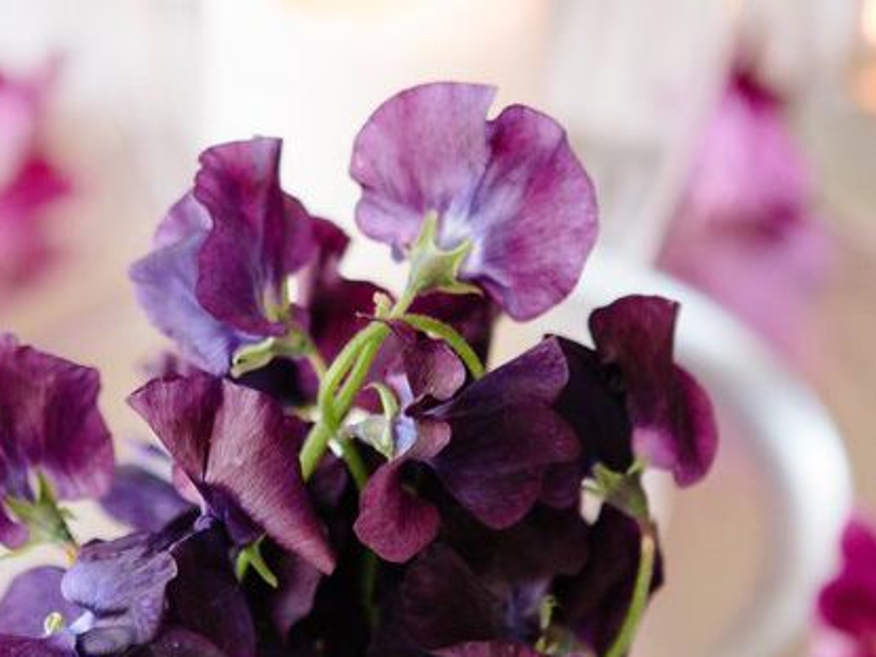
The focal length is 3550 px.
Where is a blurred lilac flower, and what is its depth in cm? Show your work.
Position in the image: (752, 216)
Endpoints: (733, 70), (775, 343)
Apparent span = √((775 − 733)² + (343 − 70)²) = 276 px
Actual span ≈ 6.8 cm
Distance = focal length × actual span / apparent span = 3550 × 6.8 / 276 = 87.5 cm
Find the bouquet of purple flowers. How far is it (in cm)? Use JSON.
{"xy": [292, 505], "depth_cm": 53.9}
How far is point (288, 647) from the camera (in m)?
0.575
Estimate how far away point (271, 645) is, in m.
0.572
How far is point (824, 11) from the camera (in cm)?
97.1
